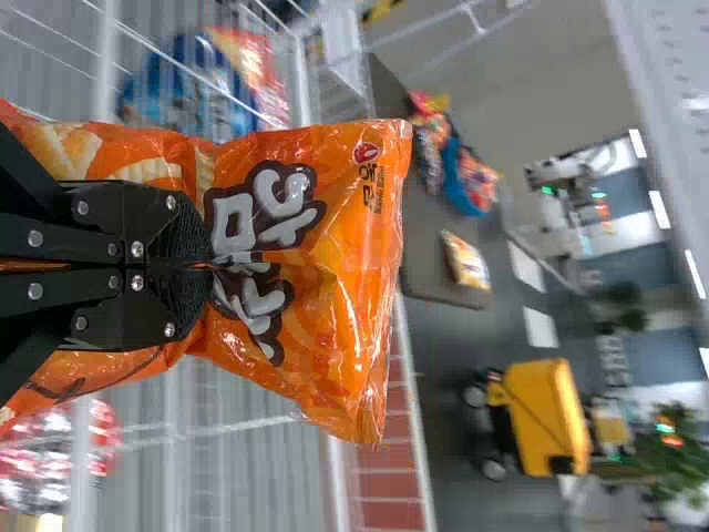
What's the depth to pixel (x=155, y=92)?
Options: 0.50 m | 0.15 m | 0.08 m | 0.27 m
0.50 m
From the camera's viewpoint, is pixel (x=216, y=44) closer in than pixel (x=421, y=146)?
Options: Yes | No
Yes
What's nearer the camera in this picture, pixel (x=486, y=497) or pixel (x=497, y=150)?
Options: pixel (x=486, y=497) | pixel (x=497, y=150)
pixel (x=497, y=150)
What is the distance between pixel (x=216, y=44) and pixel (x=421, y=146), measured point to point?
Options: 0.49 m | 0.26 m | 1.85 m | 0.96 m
0.96 m
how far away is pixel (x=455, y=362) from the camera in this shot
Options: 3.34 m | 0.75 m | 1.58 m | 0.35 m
3.34 m
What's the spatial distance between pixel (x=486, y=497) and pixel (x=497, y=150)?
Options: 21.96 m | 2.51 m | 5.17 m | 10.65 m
2.51 m
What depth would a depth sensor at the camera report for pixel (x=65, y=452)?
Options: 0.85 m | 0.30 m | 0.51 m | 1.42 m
0.51 m
